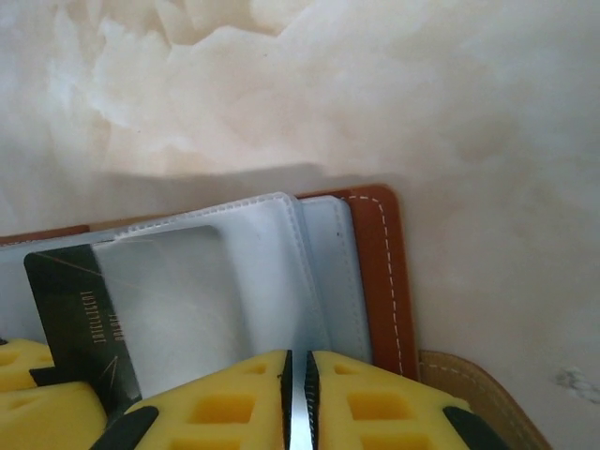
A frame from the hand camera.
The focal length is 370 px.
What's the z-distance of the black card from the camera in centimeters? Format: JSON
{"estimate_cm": 9.9}

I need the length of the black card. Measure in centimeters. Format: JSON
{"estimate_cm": 4.9}

